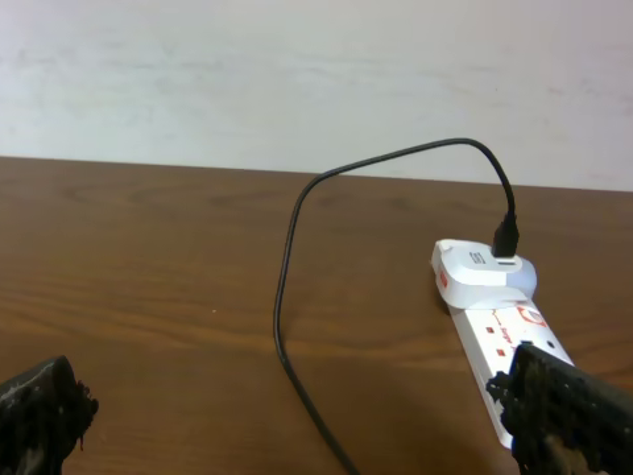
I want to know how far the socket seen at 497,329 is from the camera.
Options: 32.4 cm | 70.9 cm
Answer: 32.4 cm
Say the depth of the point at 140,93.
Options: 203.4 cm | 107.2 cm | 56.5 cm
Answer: 56.5 cm
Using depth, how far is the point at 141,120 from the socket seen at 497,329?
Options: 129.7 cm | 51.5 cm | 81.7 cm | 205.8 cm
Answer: 51.5 cm
